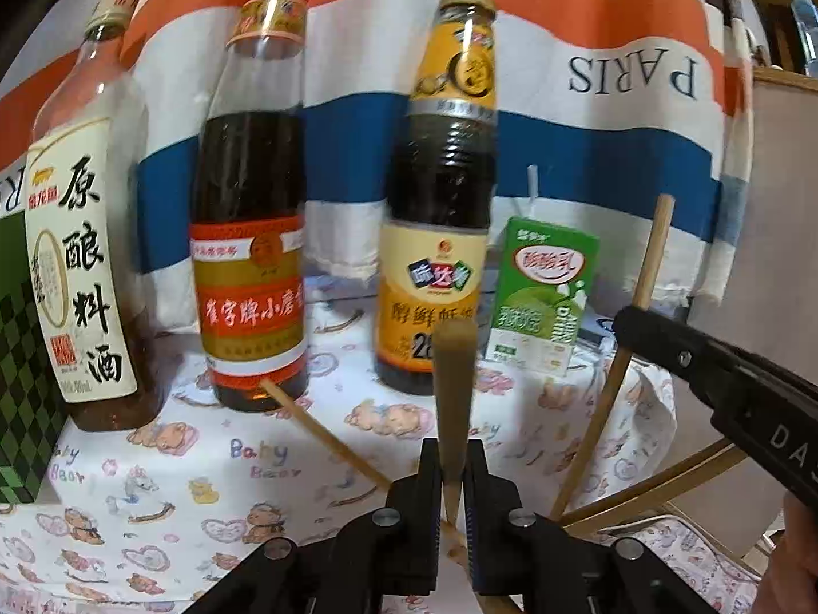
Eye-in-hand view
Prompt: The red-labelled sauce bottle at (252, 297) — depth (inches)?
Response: About 6 inches

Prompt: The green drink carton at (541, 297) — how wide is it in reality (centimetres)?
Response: About 6 centimetres

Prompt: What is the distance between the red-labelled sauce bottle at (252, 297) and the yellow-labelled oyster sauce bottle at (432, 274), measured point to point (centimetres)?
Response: About 9 centimetres

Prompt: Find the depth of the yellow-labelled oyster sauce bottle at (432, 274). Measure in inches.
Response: About 7 inches

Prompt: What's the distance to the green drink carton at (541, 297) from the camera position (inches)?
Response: About 9 inches

